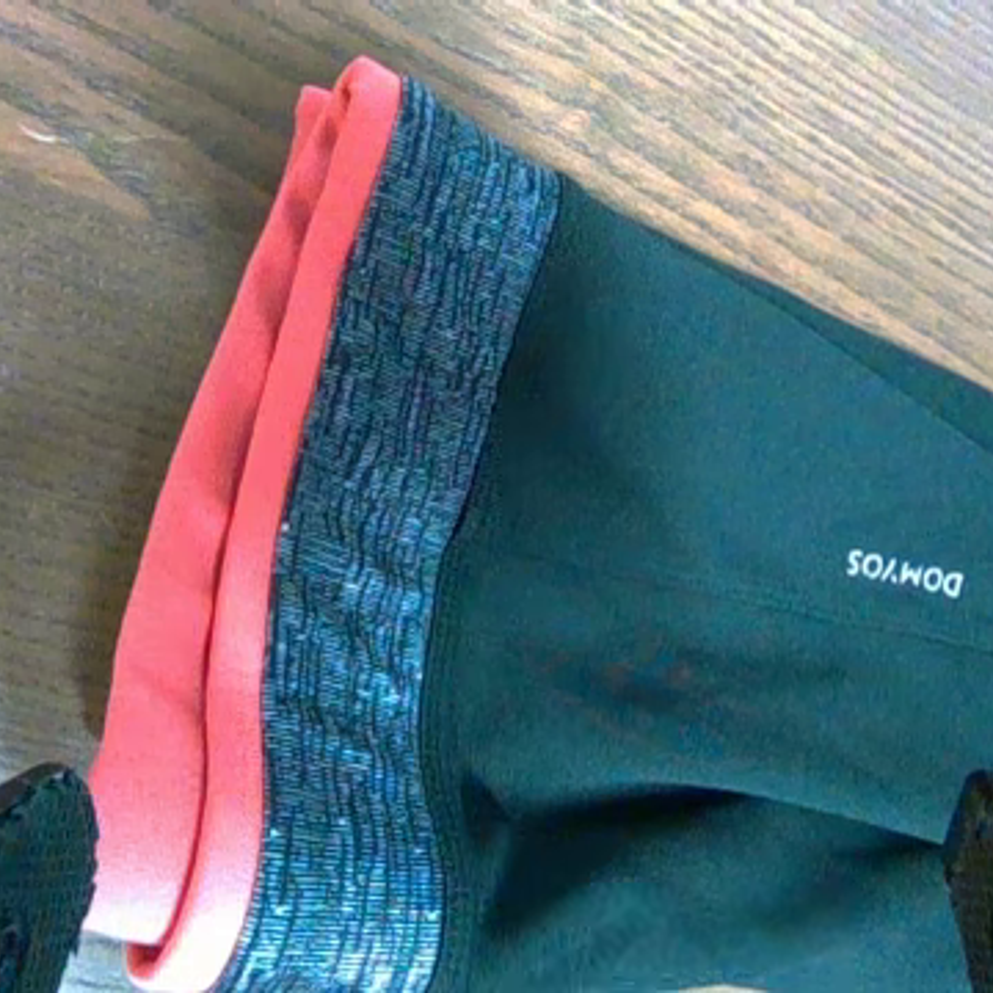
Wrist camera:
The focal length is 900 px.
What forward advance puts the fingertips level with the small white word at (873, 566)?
14.2 cm
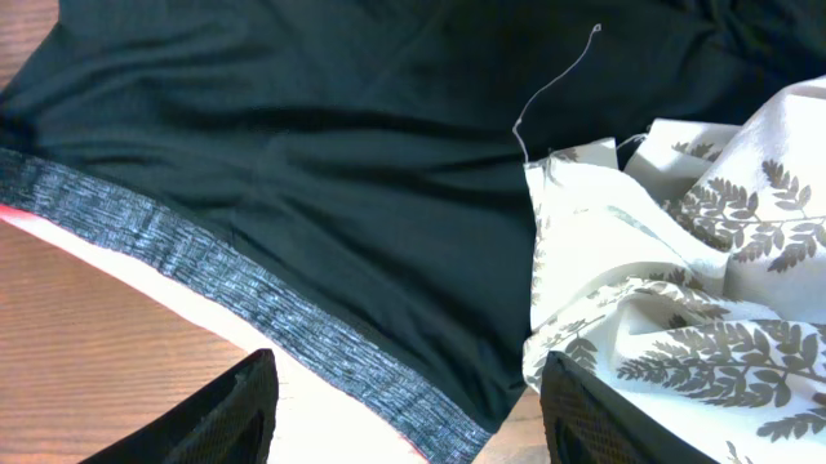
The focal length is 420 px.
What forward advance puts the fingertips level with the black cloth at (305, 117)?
18.0 cm
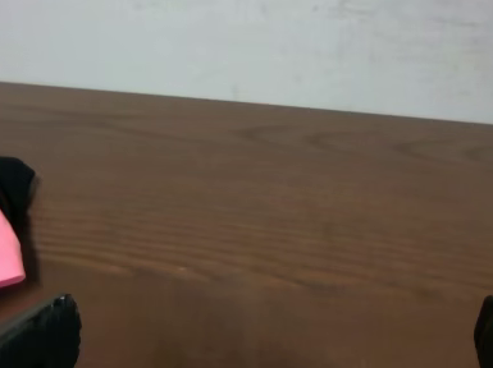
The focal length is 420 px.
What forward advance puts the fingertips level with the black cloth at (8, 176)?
24.5 cm
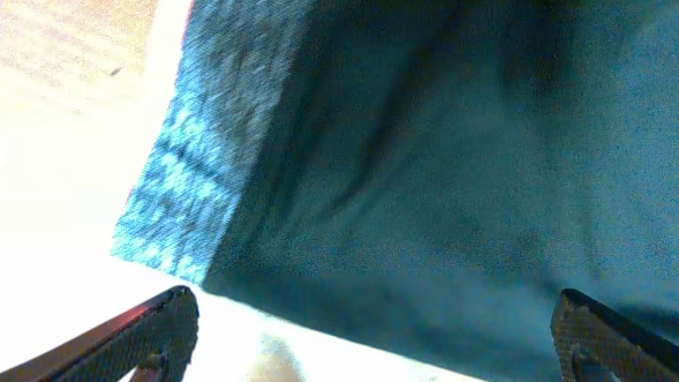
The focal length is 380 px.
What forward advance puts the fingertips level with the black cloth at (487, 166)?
7.3 cm
